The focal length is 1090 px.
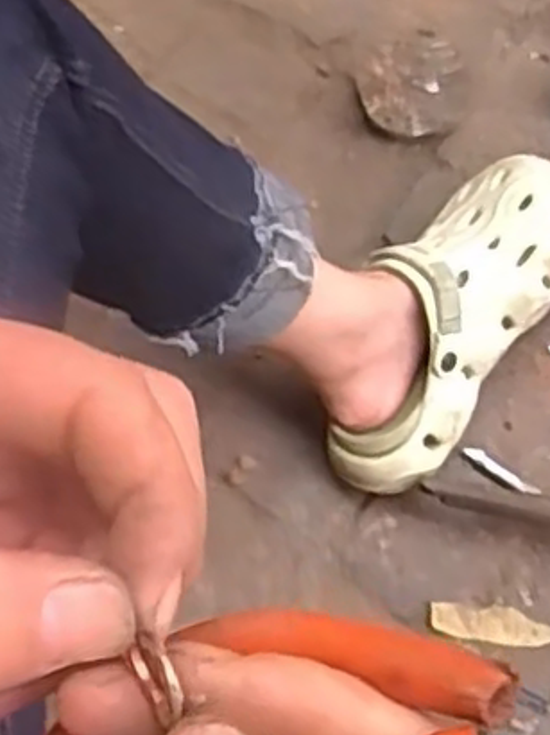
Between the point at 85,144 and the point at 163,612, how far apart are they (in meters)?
0.339

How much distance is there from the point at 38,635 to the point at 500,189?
2.123 ft

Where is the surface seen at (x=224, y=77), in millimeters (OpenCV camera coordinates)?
(-42, -240, 900)

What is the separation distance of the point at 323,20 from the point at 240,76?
0.279 ft

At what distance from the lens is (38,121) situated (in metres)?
0.453

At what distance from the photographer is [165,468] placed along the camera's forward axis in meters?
0.179

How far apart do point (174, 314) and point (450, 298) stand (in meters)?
0.212

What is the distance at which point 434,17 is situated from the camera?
0.903 meters

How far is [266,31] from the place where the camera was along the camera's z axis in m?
0.910

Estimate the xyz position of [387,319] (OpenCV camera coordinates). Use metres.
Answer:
(0.075, -0.032, 0.725)

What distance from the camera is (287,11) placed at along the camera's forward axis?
913mm

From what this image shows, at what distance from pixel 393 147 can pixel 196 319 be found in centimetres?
33.0

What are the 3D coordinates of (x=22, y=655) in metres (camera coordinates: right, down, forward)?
(-0.038, 0.043, 0.166)

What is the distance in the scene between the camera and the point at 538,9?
0.909 metres

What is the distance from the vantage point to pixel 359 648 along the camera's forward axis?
18.2cm

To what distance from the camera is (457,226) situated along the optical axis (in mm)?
768

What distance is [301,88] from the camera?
2.945 feet

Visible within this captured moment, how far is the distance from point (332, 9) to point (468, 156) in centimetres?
17.3
